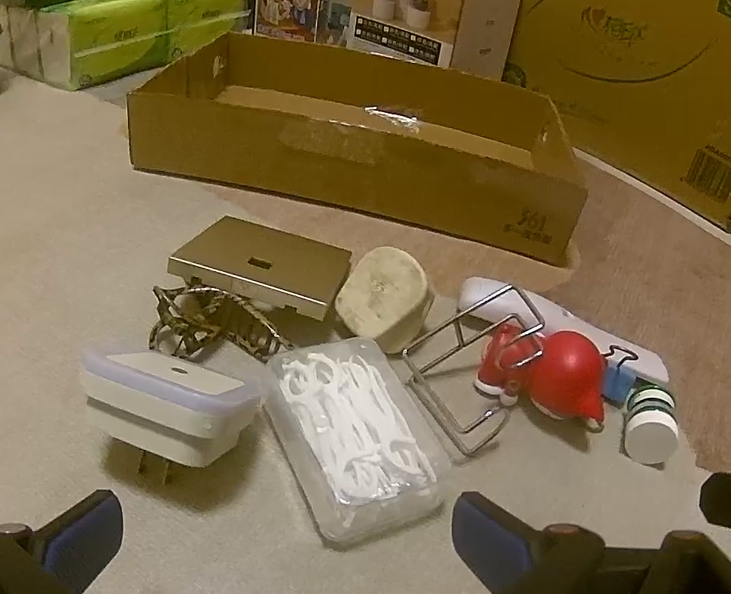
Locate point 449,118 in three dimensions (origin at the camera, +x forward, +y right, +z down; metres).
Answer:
(0.554, 0.088, -0.182)

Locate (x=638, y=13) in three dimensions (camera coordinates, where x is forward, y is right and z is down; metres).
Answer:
(0.492, 0.294, -0.303)

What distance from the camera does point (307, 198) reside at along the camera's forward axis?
0.40m

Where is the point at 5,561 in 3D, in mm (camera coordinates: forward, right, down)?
(68, -56, 41)

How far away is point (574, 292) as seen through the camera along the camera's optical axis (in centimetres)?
38.4

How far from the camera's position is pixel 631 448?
10.75 inches

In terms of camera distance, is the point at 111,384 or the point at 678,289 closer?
the point at 111,384

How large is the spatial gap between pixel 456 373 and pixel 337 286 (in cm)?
7.9

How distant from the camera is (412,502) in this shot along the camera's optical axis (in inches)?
8.57

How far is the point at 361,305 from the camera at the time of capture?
29.3 centimetres

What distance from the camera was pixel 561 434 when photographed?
0.921 feet

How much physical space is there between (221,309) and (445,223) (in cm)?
18.2

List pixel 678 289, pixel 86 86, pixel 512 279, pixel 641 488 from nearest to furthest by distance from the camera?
pixel 641 488 → pixel 512 279 → pixel 678 289 → pixel 86 86

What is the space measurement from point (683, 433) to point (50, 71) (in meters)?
0.68

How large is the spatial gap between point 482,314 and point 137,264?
0.679 ft

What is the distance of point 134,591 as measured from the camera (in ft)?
0.58

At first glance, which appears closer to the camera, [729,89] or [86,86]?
[729,89]

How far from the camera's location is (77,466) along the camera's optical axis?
0.21 metres

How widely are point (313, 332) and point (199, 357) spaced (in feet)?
0.21

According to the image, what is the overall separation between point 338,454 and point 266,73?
45.5cm

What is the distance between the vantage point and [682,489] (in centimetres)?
26.5

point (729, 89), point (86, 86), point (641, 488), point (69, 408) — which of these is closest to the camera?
point (69, 408)

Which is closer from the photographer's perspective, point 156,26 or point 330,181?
point 330,181
